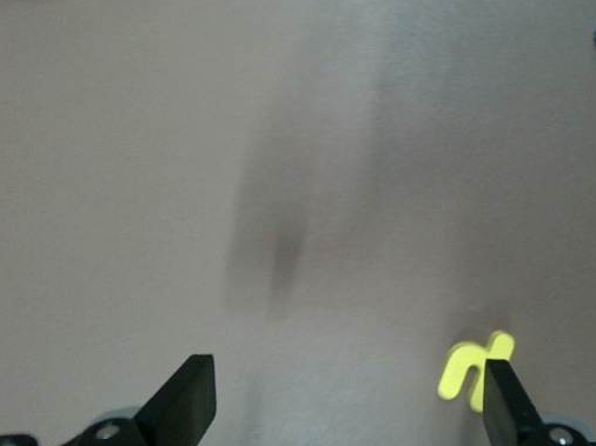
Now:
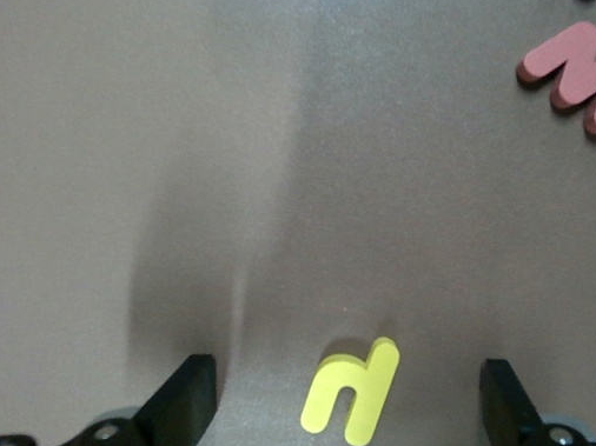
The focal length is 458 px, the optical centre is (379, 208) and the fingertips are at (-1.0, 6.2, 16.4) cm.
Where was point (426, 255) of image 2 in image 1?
[531, 271]
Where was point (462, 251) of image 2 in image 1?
[560, 268]
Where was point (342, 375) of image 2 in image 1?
[470, 356]
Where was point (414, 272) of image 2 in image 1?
[521, 283]
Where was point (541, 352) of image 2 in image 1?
out of view
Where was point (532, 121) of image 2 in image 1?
out of view
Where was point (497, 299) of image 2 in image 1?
[587, 305]
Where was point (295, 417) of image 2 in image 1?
[432, 387]
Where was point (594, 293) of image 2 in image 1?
out of view
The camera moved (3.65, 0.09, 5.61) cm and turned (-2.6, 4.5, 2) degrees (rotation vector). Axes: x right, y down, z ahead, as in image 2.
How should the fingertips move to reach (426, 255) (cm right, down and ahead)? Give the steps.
In image 1: (531, 271)
Lens distortion: small
Without the rotation = (531, 271) rotated by (2.6, -4.5, -2) degrees = (493, 244)
Disparity in x = 493 - 426 = 67 px
Pixels from centre = 493 - 379 = 114 px
Depth = (focal length · move right - pixels from centre · move ahead) / disparity = (458 · 3.65 - 114 · 5.61) / 67 = (1671.7 - 639.54) / 67 = 1032.16 / 67 = 15.4 cm
Right of the camera = (x - centre x) · depth / focal length = (426 - 379) · 15.4 / 458 = 1.6 cm
Down from the camera = (y - centre y) · depth / focal length = (255 - 208) · 15.4 / 458 = 1.6 cm
Offset = (right, down, depth) - fingertips = (1.6, 1.6, 15.4) - (-1.0, 6.2, 16.4) = (2.6, -4.6, -1.0) cm
Between the fingers? no
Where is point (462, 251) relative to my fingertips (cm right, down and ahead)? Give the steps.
In image 1: (560, 268)
Lens distortion: small
Without the rotation = (560, 268) rotated by (2.6, -4.5, -2) degrees = (520, 240)
Disparity in x = 520 - 462 = 58 px
Pixels from centre = 520 - 379 = 141 px
Depth = (focal length · move right - pixels from centre · move ahead) / disparity = (458 · 3.65 - 141 · 5.61) / 58 = (1671.7 - 791.01) / 58 = 880.69 / 58 = 15.2 cm
Right of the camera = (x - centre x) · depth / focal length = (462 - 379) · 15.2 / 458 = 2.8 cm
Down from the camera = (y - centre y) · depth / focal length = (251 - 208) · 15.2 / 458 = 1.4 cm
Offset = (right, down, depth) - fingertips = (2.8, 1.4, 15.2) - (-1.0, 6.2, 16.4) = (3.8, -4.8, -1.2) cm
Between the fingers? no
